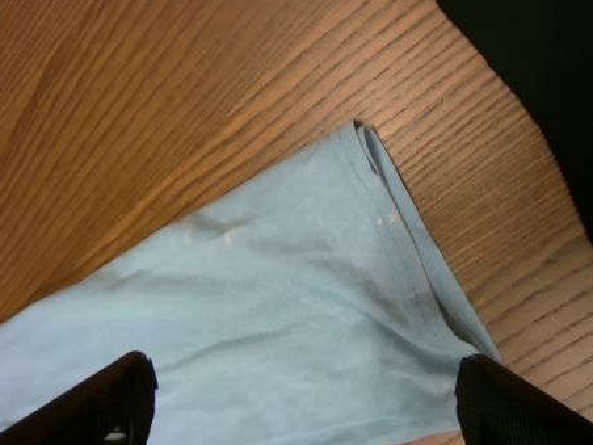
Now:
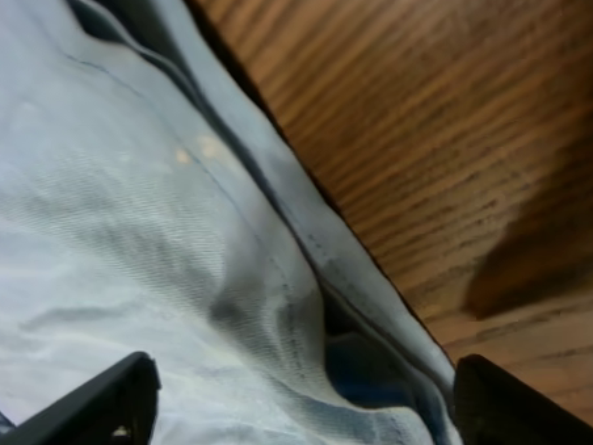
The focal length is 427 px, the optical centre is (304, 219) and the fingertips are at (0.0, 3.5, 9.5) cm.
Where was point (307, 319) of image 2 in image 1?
[428, 303]
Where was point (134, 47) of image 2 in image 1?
[379, 176]
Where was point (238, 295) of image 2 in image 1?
[389, 293]
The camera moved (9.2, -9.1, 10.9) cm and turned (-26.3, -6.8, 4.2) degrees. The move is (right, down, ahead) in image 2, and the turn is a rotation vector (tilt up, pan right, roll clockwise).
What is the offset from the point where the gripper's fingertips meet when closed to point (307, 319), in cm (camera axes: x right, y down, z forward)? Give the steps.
In image 1: (428, 303)
Lens distortion: small
With the camera's turn undone = (428, 303) rotated by (26.3, 6.8, -4.2) degrees = (488, 90)
Shift in y = 90 - 319 = -229 px
Pixels from centre = 90 - 219 = -129 px
Depth = (focal length * move down - pixels from centre * move ahead) / shift = (427 * (-9.1) - (-129) * 10.9) / (-229) = (-3885.7 - (-1406.1)) / (-229) = -2479.6 / (-229) = 10.8 cm
Right of the camera = (x - centre x) * depth / focal length = (307 - 304) * 10.8 / 427 = 0.1 cm
Down from the camera = (y - centre y) * depth / focal length = (319 - 219) * 10.8 / 427 = 2.5 cm
Offset = (right, down, depth) - fingertips = (0.1, 2.5, 10.8) - (0.0, 3.5, 9.5) = (0.1, -1.0, 1.3) cm
Between the fingers? no
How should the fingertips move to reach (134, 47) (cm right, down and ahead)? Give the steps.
In image 1: (379, 176)
Lens distortion: small
With the camera's turn undone = (379, 176) rotated by (26.3, 6.8, -4.2) degrees = (440, -63)
Shift in x = 440 - 134 = 306 px
Pixels from centre = 440 - 304 = 136 px
Depth = (focal length * move right - pixels from centre * move ahead) / shift = (427 * 9.2 - 136 * 10.9) / 306 = (3928.4 - 1482.4) / 306 = 2446 / 306 = 8.0 cm
Right of the camera = (x - centre x) * depth / focal length = (134 - 304) * 8.0 / 427 = -3.2 cm
Down from the camera = (y - centre y) * depth / focal length = (47 - 219) * 8.0 / 427 = -3.2 cm
Offset = (right, down, depth) - fingertips = (-3.2, -3.2, 8.0) - (0.0, 3.5, 9.5) = (-3.2, -6.7, -1.5) cm
Between the fingers? no
